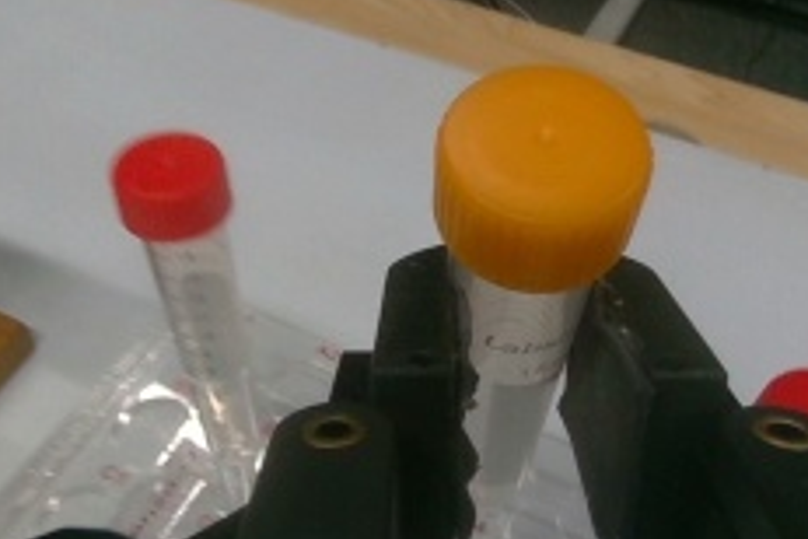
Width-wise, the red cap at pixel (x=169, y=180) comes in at 2.0 cm.
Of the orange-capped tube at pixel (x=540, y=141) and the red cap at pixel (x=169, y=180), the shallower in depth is the orange-capped tube.
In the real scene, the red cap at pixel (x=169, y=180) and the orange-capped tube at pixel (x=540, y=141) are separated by 9.7 cm, point to point.
